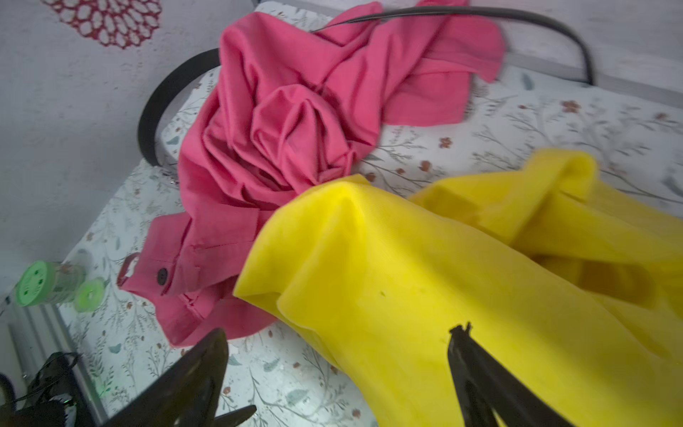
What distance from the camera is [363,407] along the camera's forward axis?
0.263 metres

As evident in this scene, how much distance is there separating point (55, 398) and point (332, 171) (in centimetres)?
51.4

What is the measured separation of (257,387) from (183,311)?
146 mm

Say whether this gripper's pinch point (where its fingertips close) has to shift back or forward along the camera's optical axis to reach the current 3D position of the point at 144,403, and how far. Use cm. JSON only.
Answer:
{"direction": "back", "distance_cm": 3.4}

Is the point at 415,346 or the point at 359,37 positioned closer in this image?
the point at 415,346

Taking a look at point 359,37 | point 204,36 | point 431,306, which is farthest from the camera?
point 204,36

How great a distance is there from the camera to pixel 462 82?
327 mm

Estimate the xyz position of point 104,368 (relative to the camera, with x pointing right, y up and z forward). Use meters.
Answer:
(-0.362, -0.231, 0.369)

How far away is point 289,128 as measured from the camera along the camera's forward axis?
33.1 centimetres

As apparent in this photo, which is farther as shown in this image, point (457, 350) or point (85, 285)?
point (85, 285)

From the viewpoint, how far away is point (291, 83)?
35.5 centimetres

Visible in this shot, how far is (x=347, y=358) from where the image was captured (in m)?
0.228

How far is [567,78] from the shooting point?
30.9cm

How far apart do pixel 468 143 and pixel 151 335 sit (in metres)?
0.528

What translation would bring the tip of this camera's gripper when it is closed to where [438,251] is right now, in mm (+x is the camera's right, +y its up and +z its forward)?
(73, 21, 82)

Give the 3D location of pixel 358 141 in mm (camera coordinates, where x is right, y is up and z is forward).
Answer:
(28, 92, 348)

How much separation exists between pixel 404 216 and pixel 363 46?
0.270 metres

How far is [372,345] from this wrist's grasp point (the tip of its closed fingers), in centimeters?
13.8

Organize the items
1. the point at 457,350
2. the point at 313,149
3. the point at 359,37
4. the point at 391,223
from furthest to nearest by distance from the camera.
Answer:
the point at 359,37 > the point at 313,149 > the point at 391,223 > the point at 457,350

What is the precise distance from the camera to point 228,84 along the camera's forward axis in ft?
1.062

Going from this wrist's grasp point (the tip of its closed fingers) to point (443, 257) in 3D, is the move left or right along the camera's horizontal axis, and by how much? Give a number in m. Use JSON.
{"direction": "right", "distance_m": 0.076}

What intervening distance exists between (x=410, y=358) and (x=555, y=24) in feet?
1.343

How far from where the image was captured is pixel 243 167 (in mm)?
344

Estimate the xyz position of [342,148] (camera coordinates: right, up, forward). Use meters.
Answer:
(0.006, 0.076, 0.326)

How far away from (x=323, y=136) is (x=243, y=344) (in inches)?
11.19

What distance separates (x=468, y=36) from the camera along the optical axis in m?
0.329

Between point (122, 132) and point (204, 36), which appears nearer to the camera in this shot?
point (122, 132)
